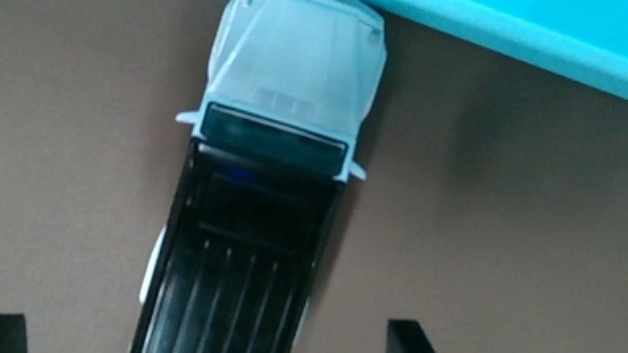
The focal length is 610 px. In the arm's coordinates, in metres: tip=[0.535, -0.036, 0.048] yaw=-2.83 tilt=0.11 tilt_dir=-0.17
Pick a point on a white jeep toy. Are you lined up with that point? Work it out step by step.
White jeep toy: pixel (264, 233)
Where the gripper would land: (215, 322)
Error right in the image ≈ 0.013 m
Error up in the image ≈ 0.025 m
Image right, in the arm's axes = (cos(yaw), sin(yaw)) = (cos(-2.83), sin(-2.83)) = (-0.952, -0.307)
Image up, in the arm's axes = (-sin(yaw), cos(yaw)) = (0.307, -0.952)
Move = error right × image right + error up × image up = 0.013 × (-0.952, -0.307) + 0.025 × (0.307, -0.952) = (-0.005, -0.028) m
New position = tip + move = (0.535, -0.036) + (-0.005, -0.028) = (0.530, -0.064) m
Length of the move = √((-0.005)² + (-0.028)²) = 0.028 m
Lined up (within 0.02 m)? 0.028 ≥ 0.02, so no
